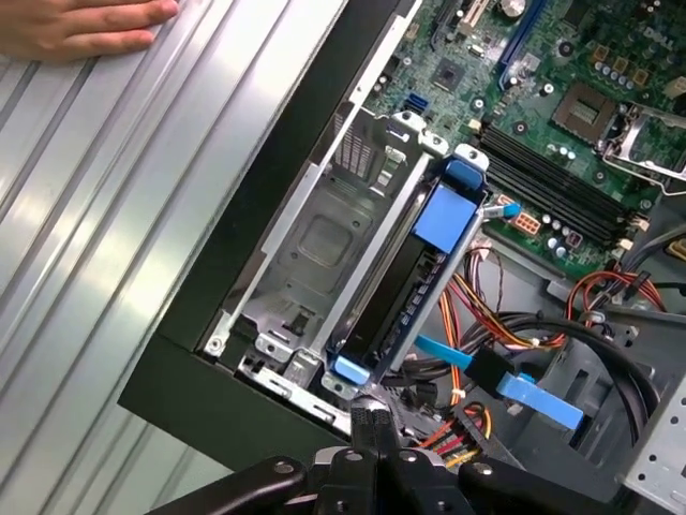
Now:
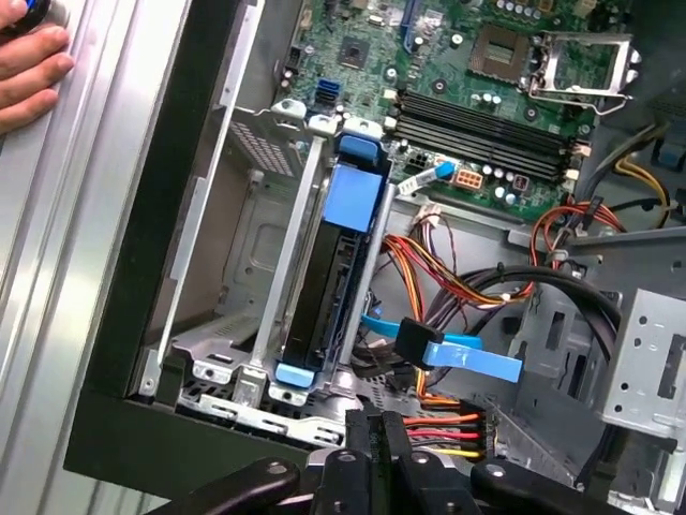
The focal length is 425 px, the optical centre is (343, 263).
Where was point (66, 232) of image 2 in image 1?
[128, 173]
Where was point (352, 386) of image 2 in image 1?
[376, 391]
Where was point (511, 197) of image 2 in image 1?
[562, 251]
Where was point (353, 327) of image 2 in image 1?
[410, 339]
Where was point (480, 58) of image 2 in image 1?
[565, 112]
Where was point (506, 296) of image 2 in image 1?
[536, 342]
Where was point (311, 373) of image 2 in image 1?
[367, 373]
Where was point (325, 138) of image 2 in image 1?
[432, 157]
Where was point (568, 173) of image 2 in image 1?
[622, 242]
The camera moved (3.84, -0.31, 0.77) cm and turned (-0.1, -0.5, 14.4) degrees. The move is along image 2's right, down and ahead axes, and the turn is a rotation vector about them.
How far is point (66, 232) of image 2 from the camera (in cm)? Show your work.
Same point in image 1: (128, 173)
Lens distortion: small
Without the rotation = (128, 173) rotated by (0.1, 0.5, -14.4) degrees = (117, 228)
Disparity in x = 117 - 66 = 51 px
Pixels from centre = 117 - 343 = -226 px
Depth = (focal length · move right - pixels from centre · move ahead) / disparity = (425 · 3.84 - (-226) · 0.77) / 51 = (1632 - (-174.02)) / 51 = 1806.02 / 51 = 35.4 cm
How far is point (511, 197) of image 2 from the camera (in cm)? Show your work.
Same point in image 1: (562, 251)
Lens distortion: small
Without the rotation = (562, 251) rotated by (0.1, 0.5, -14.4) degrees = (557, 195)
Disparity in x = 557 - 511 = 46 px
Pixels from centre = 557 - 343 = 214 px
Depth = (focal length · move right - pixels from centre · move ahead) / disparity = (425 · 3.84 - 214 · 0.77) / 46 = (1632 - 164.78) / 46 = 1467.22 / 46 = 31.9 cm
